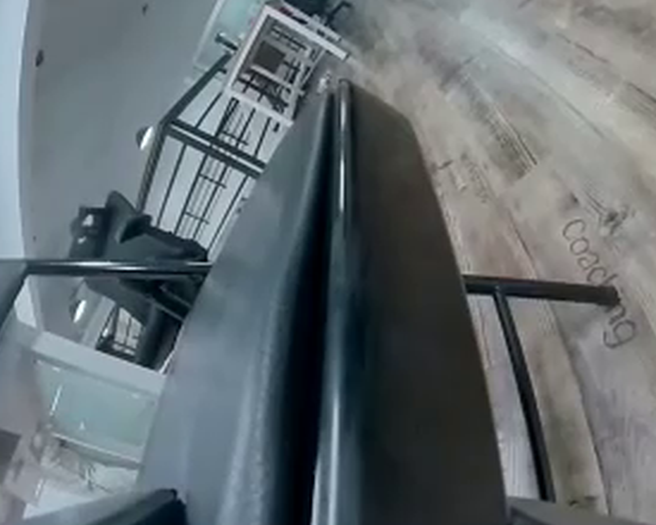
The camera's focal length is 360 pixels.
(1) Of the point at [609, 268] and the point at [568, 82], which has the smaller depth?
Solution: The point at [609, 268].
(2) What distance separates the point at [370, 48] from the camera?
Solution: 2133 mm.
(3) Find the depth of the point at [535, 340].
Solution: 453 mm.
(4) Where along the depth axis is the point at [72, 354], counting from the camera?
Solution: 638 mm.
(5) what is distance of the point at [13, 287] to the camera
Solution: 350 mm.
